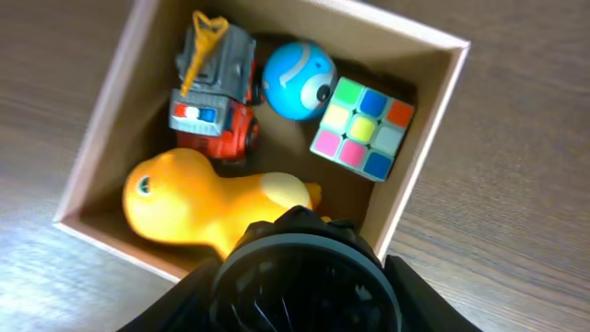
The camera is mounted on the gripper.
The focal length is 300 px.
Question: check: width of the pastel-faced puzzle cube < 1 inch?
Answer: no

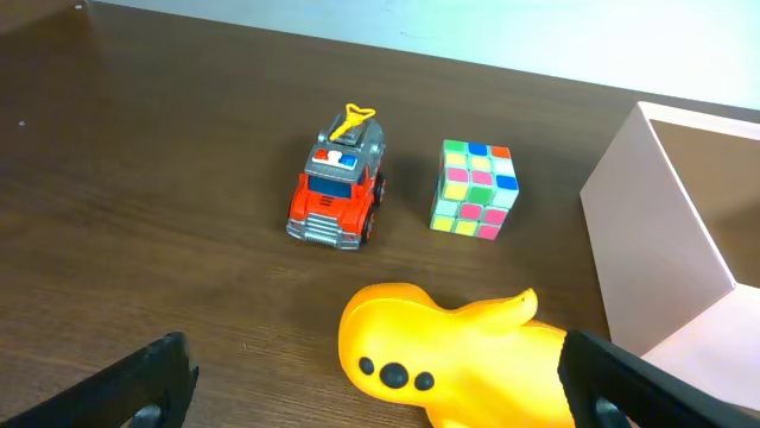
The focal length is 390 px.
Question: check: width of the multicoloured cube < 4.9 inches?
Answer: yes

